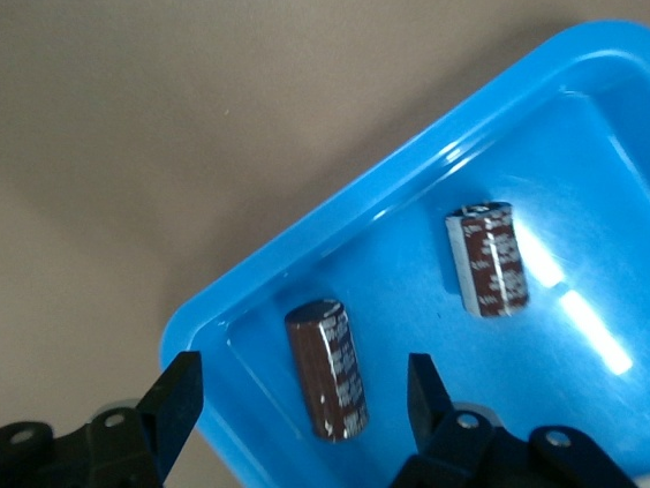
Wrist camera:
Question: to get to the tray at (580, 136), which way does the gripper go and how far on each axis
Give it in meters.
Answer: right 0.126 m, up 0.095 m and forward 0.051 m

Question: By how much, and which way, is the dark cylindrical capacitor at (319, 332) off to the side of the gripper? Give it in meters.
Answer: right 0.005 m

Question: how much up/down does the arm need to go, in the gripper's frame, to face the dark cylindrical capacitor at (319, 332) straight on
Give it in meters.
Answer: up 0.006 m

Question: How far forward, along the gripper's axis, is the dark cylindrical capacitor at (319, 332) from the tips of the jaws? Give it in meters.
Answer: 0.038 m

